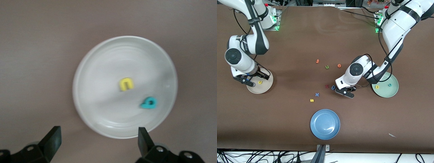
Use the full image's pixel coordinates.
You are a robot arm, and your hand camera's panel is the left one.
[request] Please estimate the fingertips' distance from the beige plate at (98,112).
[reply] 4.1 inches
